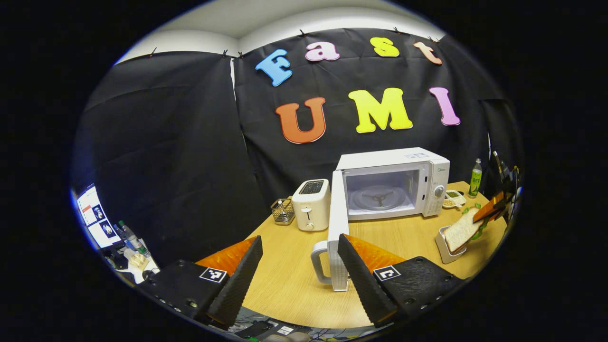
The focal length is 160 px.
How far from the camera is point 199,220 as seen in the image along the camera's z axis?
25.10 inches

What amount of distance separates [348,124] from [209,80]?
2.927 ft

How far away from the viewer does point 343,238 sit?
133 mm

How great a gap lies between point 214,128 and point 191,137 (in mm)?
146

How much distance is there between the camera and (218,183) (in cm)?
74.5

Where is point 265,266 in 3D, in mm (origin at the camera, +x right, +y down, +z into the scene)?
(-113, 326, 375)

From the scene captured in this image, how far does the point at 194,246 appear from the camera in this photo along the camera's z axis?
578 mm

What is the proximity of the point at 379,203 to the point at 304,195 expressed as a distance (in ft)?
0.984

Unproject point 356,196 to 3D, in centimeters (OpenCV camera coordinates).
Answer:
(23.3, 11.5, 61.3)

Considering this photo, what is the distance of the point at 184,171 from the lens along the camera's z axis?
1.926 ft

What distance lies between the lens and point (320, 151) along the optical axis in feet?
2.798

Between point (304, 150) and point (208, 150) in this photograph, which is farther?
point (304, 150)

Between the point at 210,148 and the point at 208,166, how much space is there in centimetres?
10.8

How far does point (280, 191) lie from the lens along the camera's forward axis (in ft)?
3.228

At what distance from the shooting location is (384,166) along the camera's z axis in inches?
16.42

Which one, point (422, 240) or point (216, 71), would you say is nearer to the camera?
point (422, 240)

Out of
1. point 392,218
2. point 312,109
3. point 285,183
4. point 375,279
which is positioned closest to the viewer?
point 375,279
